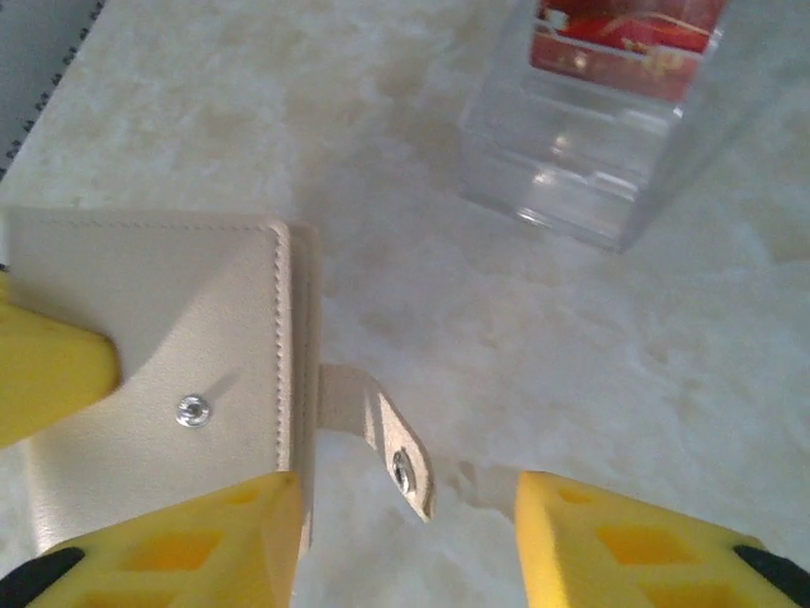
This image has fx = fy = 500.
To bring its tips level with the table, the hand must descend 18.3 cm.
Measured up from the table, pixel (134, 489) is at 16.3 cm.
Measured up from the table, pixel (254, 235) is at 18.2 cm.
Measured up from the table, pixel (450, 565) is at 0.0 cm.
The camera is 27.9 cm above the table.
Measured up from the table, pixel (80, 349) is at 18.7 cm.
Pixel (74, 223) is 19.6 cm above the table.
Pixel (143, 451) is 16.7 cm above the table.
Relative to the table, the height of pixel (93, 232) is 19.4 cm.
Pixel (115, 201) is 0.0 cm above the table.
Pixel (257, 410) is 16.4 cm above the table.
